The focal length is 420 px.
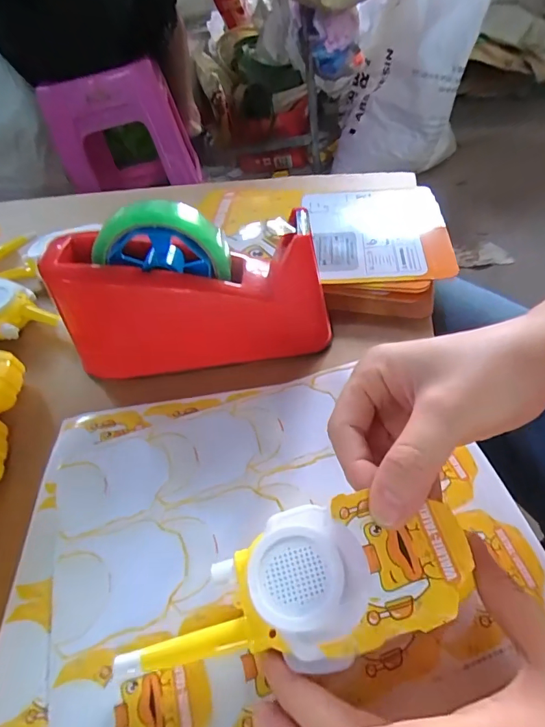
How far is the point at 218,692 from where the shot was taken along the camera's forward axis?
7.64 inches

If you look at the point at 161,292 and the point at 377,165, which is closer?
the point at 161,292

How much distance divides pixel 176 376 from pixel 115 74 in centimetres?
91.2

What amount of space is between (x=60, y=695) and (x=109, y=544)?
70 mm

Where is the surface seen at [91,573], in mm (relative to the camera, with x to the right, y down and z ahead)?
(-102, 118, 235)

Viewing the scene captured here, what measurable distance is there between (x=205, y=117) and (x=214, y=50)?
480 millimetres

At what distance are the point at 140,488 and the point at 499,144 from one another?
166.6 centimetres

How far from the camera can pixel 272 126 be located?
131.7 centimetres

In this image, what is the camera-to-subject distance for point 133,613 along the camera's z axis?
0.718 ft

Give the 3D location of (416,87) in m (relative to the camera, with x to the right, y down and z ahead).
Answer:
(0.390, -0.744, 1.124)

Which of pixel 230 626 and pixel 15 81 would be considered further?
pixel 15 81

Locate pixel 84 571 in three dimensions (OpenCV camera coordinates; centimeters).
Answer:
(-10.6, 11.8, 23.6)

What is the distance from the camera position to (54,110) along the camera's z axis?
3.157 ft

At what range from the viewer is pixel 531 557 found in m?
0.223

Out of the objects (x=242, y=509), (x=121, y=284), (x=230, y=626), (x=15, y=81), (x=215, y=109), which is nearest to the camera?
(x=230, y=626)

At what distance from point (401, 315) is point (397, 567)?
0.737ft

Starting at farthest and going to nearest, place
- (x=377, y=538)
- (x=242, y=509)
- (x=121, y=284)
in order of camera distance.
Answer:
1. (x=121, y=284)
2. (x=242, y=509)
3. (x=377, y=538)

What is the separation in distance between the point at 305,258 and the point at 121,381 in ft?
0.582

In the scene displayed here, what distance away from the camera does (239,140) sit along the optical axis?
1528 millimetres

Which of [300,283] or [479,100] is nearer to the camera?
[300,283]

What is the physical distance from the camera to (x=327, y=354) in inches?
12.92

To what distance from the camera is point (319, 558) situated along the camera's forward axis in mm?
196

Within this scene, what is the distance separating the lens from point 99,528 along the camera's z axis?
0.251 metres
